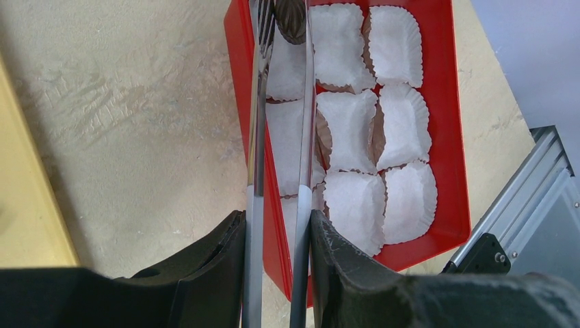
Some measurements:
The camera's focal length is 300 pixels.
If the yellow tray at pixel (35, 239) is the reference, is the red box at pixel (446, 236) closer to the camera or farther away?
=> farther
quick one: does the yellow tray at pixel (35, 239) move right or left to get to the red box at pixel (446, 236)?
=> right
